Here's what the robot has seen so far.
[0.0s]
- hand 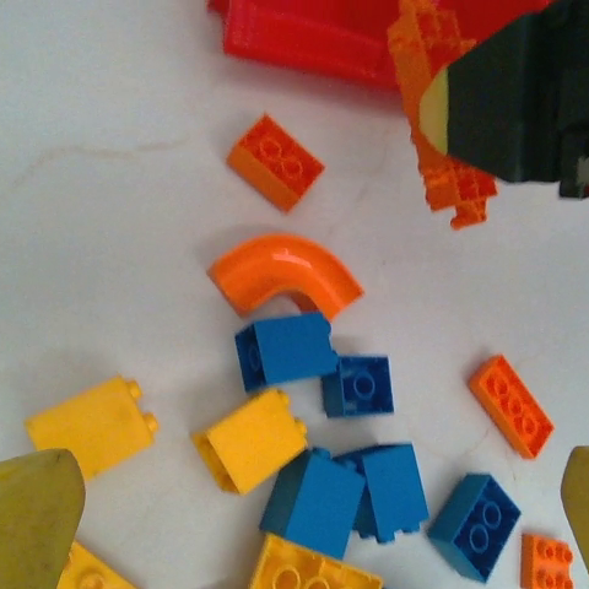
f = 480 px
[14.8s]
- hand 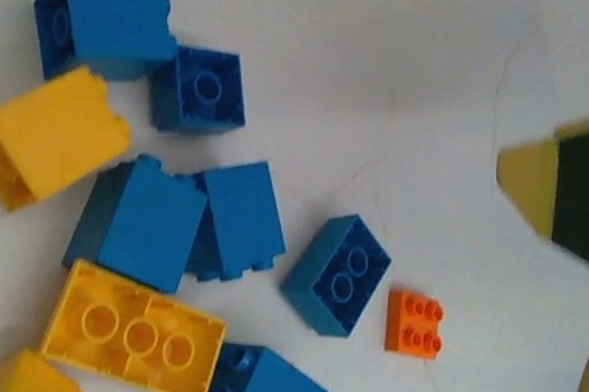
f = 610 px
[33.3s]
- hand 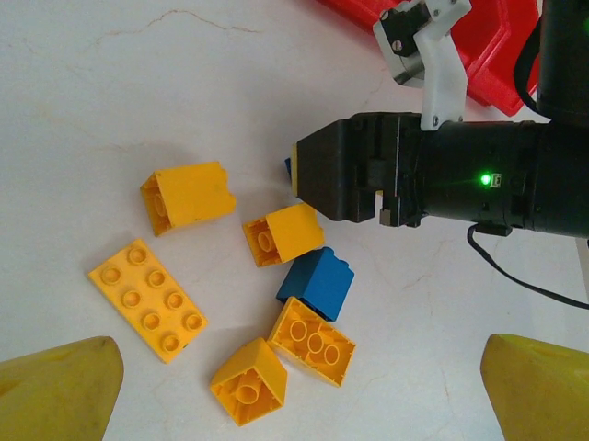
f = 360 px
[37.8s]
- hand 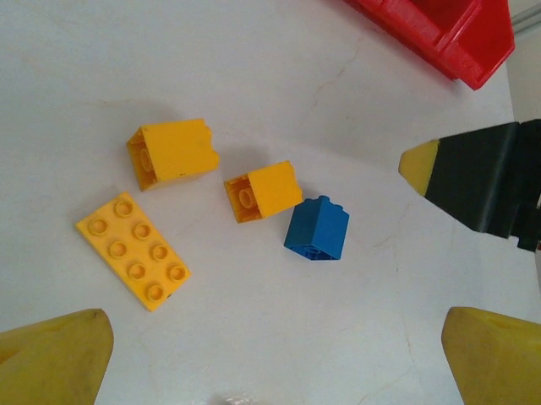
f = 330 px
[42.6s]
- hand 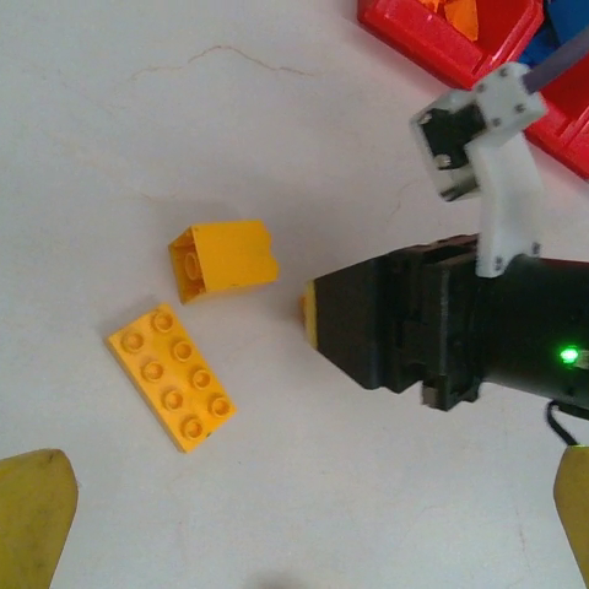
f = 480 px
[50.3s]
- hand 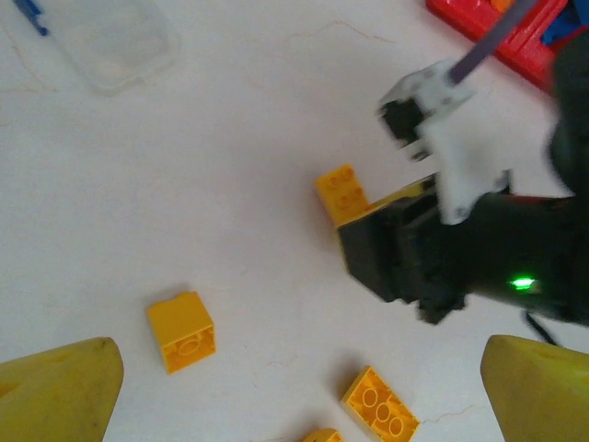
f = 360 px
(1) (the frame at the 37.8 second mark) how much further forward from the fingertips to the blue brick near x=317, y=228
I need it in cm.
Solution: 14.0 cm
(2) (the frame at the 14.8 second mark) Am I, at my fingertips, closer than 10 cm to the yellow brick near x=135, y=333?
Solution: no
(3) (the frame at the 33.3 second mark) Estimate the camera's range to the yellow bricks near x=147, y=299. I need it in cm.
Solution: 19.3 cm
